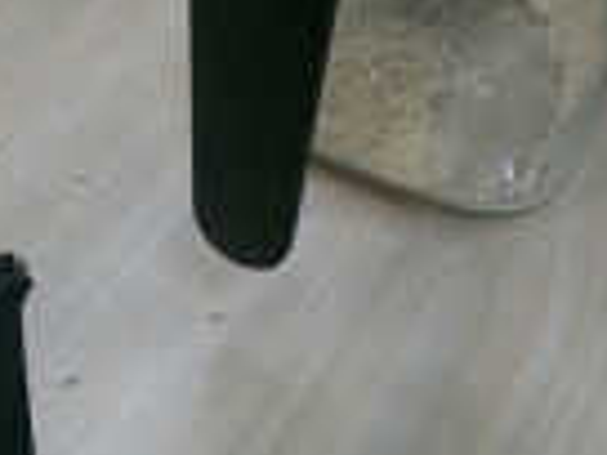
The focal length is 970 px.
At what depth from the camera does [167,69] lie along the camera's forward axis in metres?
0.190

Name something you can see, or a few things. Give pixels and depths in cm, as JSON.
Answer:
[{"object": "jar", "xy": [453, 78], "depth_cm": 14.6}]

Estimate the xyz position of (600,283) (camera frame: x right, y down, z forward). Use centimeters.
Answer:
(5.0, 0.9, 16.4)

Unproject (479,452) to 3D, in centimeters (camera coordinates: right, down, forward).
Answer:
(2.6, 3.4, 14.5)

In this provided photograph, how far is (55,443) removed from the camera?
5.62 inches

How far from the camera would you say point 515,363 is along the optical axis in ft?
0.506

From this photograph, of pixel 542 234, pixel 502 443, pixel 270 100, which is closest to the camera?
pixel 270 100

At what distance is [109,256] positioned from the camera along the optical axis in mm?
163

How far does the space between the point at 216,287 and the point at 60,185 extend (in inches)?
1.40

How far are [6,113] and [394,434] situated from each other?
0.308 feet

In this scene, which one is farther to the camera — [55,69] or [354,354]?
[55,69]

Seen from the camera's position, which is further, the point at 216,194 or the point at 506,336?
the point at 506,336

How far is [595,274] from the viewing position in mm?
165

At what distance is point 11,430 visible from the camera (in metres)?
0.092

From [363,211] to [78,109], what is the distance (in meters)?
0.058

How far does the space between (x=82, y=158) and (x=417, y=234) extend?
2.43 inches

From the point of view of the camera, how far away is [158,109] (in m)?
0.183

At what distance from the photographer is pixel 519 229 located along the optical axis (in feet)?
0.558
